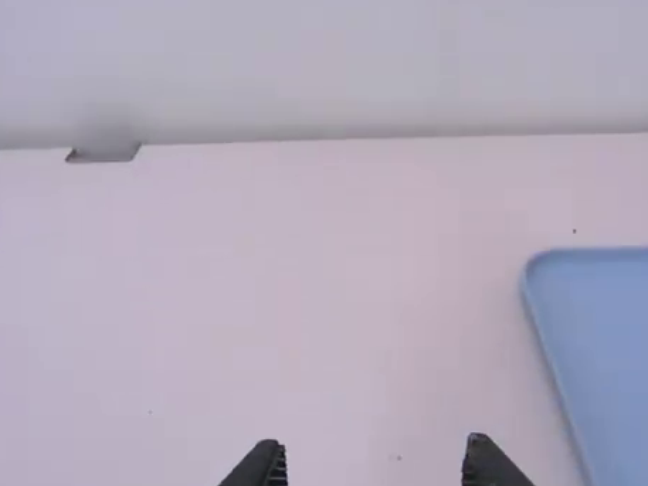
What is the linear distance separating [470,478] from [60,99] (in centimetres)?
58.2

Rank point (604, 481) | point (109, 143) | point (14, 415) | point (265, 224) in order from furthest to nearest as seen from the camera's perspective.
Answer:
point (109, 143), point (265, 224), point (14, 415), point (604, 481)

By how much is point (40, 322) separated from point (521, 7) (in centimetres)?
46.2

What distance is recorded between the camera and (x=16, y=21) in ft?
1.719

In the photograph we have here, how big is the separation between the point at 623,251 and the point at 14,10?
1.788 feet

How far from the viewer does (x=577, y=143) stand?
1.703 ft

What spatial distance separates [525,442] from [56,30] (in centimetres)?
51.8

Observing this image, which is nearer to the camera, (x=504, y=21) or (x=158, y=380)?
(x=158, y=380)

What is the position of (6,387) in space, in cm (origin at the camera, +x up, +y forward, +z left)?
(-8.3, 33.0, 18.1)

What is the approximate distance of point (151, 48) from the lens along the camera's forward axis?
0.532 meters

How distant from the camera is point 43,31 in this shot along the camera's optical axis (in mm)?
528

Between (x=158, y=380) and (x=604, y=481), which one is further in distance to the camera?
(x=158, y=380)

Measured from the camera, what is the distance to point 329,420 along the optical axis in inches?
11.62

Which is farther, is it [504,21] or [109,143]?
[109,143]

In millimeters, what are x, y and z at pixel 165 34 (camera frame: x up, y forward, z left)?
(189, 524, 143)

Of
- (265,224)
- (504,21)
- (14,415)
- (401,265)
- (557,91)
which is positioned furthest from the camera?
(557,91)

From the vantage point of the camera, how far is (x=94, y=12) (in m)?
0.515

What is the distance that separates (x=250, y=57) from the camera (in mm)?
533

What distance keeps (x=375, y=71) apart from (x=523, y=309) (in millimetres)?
289

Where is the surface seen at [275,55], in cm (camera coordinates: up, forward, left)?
(17.4, 53.1, 4.4)

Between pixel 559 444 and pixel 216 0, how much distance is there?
44.8cm

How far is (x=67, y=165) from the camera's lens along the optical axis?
0.540m

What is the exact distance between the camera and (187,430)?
297 mm
